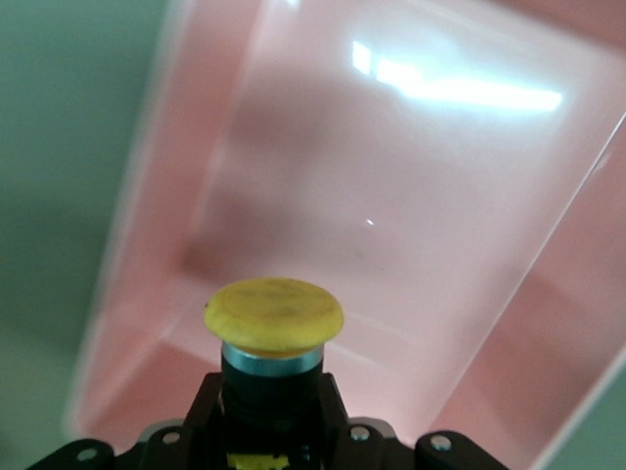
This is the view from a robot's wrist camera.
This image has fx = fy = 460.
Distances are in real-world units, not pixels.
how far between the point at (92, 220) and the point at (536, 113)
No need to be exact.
roughly 30 cm
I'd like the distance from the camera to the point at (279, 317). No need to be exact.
roughly 12 cm
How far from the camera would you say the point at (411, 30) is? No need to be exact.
roughly 26 cm
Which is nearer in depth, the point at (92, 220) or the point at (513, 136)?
the point at (513, 136)
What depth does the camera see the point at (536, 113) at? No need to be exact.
roughly 27 cm
